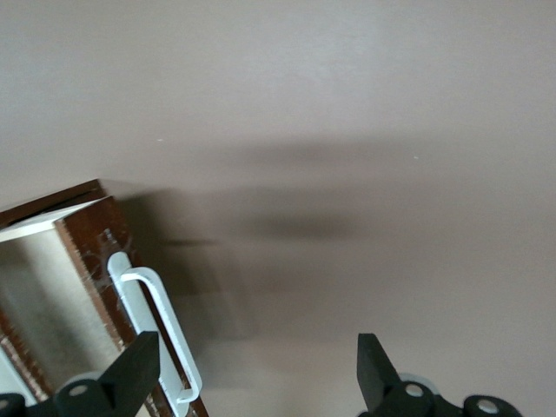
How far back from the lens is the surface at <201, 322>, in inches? 21.6 in, roughly.
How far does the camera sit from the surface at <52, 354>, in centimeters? I'd say 42.6 cm.
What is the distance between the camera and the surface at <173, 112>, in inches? 17.1 in.
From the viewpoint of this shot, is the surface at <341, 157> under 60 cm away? Yes
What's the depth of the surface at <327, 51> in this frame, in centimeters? The surface at <327, 51> sits about 38.7 cm away.
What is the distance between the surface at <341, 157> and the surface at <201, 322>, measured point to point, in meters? About 0.345 m.
